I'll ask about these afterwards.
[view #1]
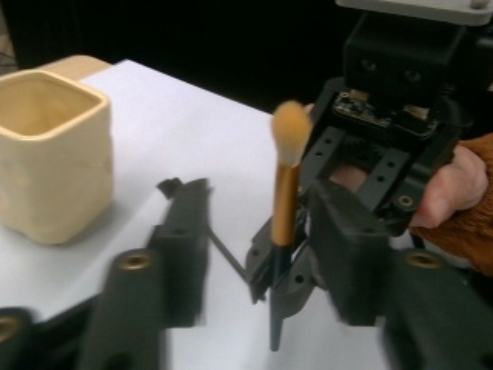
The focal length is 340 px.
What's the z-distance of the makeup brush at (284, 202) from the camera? 10 centimetres
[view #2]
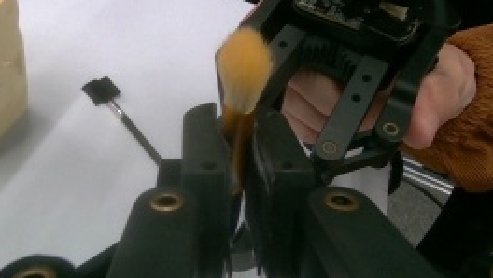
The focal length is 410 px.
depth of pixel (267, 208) 8 centimetres
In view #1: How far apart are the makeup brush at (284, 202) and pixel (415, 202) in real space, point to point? 7 centimetres
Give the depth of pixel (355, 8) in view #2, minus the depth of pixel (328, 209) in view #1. 8 centimetres
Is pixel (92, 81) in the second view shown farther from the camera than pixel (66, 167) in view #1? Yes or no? Yes
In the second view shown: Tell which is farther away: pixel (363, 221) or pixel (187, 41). Pixel (187, 41)
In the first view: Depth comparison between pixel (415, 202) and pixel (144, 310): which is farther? Pixel (415, 202)
